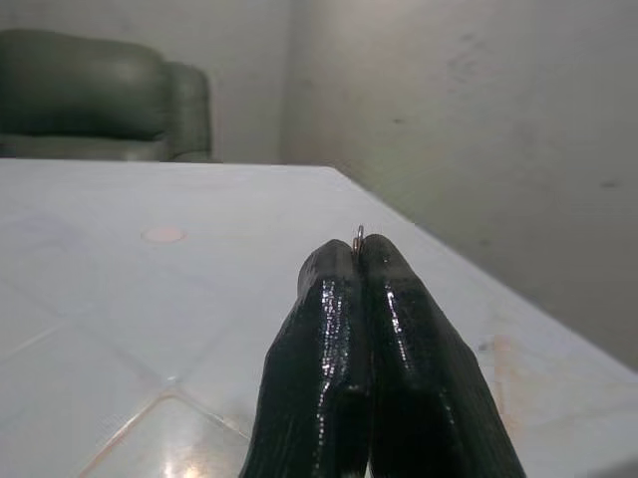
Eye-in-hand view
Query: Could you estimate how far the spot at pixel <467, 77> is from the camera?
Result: Seen from the camera, the spot at pixel <467, 77> lies at a depth of 33.5 inches.
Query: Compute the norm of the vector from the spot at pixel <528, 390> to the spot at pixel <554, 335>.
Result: The segment joining the spot at pixel <528, 390> and the spot at pixel <554, 335> has a length of 4.1 inches.
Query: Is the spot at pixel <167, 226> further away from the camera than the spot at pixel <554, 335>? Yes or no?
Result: Yes.
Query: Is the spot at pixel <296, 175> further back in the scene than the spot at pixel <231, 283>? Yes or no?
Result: Yes.
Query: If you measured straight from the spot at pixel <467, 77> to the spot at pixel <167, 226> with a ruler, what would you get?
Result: Between the spot at pixel <467, 77> and the spot at pixel <167, 226>, the distance is 26.7 inches.
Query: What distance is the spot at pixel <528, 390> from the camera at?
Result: The spot at pixel <528, 390> lies at roughly 11.9 inches from the camera.
